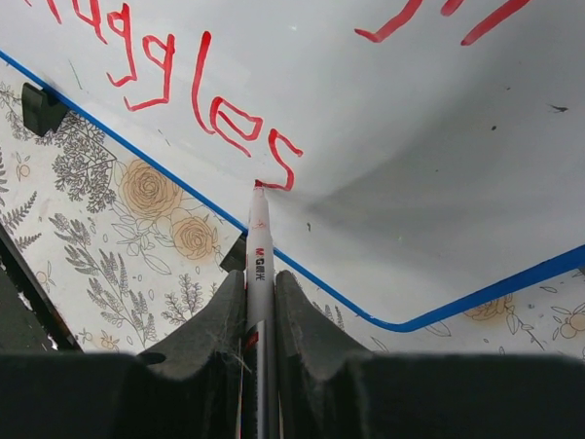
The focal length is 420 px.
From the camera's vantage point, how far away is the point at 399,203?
0.151 m

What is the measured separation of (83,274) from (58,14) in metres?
0.161

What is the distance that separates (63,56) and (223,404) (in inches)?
7.88

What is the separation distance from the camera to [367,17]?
109mm

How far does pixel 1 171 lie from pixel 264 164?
0.675 feet

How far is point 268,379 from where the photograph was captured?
0.107 metres

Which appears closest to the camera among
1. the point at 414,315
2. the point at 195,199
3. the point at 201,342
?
the point at 201,342

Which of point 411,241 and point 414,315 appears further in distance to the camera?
point 414,315

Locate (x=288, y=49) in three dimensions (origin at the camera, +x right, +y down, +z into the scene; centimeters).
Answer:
(-0.1, -5.1, 12.8)

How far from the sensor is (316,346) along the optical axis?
0.082 meters

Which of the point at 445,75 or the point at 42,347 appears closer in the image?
the point at 445,75

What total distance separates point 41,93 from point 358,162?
18.2cm

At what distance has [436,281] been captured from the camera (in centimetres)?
17.1

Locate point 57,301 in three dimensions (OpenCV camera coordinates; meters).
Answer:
(-0.160, 0.056, 0.274)

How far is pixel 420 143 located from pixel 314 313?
0.061 m

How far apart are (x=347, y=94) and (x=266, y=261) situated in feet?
0.203

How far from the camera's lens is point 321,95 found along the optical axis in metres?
0.134

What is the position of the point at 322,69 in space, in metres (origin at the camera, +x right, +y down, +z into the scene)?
(0.009, -0.045, 0.127)

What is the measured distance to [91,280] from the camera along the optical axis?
0.270 m

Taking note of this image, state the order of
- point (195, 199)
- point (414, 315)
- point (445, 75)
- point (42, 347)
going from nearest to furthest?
point (445, 75)
point (414, 315)
point (195, 199)
point (42, 347)

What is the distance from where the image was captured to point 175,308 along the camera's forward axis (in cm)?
26.5

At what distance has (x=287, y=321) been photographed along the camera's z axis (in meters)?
0.096

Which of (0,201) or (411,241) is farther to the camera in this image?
(0,201)
